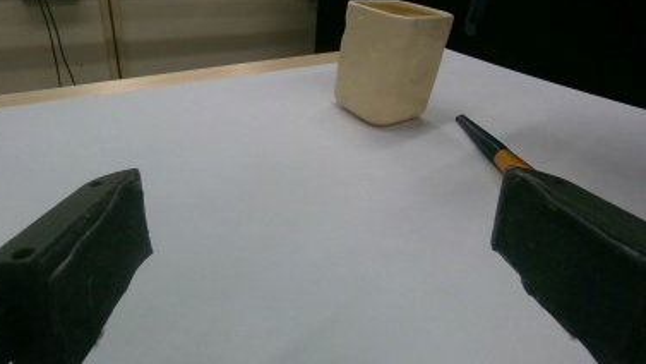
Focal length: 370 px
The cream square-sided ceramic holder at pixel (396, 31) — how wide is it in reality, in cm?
9.4 cm
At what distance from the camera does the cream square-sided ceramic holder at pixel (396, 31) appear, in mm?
323 mm
